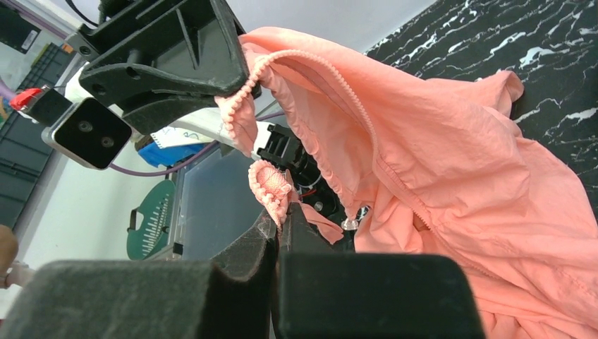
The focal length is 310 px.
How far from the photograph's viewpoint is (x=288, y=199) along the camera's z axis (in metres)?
0.137

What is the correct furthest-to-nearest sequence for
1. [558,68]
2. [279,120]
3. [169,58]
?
1. [279,120]
2. [558,68]
3. [169,58]

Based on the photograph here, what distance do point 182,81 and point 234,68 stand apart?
3.5cm

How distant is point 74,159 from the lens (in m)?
0.217

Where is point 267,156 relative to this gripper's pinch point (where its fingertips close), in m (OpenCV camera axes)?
(-0.046, -0.045, 0.366)

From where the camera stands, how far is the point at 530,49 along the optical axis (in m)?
0.462

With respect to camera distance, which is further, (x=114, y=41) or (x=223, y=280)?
(x=114, y=41)

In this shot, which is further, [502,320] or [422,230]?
[422,230]

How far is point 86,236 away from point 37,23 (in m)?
1.832

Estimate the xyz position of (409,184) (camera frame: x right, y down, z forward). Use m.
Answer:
(0.105, 0.012, 0.292)

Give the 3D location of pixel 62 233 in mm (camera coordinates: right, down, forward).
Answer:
(-1529, 392, 1948)

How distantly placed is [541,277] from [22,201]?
2462 millimetres

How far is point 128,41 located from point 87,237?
2351 mm

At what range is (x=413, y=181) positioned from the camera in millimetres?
288

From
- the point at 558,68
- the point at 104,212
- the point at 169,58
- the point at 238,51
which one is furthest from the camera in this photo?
the point at 104,212

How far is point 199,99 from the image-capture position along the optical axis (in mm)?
169

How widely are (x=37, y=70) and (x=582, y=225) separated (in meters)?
3.017

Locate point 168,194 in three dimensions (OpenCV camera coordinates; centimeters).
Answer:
(-58.5, 9.8, 136.4)

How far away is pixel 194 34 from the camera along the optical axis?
0.564 ft

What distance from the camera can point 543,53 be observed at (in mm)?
447

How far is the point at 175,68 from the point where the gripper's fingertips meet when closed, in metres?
0.097

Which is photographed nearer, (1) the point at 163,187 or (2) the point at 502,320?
(2) the point at 502,320

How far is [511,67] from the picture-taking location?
469 millimetres

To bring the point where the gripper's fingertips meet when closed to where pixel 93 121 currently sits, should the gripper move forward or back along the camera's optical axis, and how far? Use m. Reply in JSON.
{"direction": "forward", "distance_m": 0.069}

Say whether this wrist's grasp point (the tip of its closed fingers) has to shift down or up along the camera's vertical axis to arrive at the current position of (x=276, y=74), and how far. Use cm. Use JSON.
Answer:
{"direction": "up", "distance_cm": 6.5}

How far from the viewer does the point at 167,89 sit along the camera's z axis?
0.172 meters

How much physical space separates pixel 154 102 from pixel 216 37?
0.063 meters
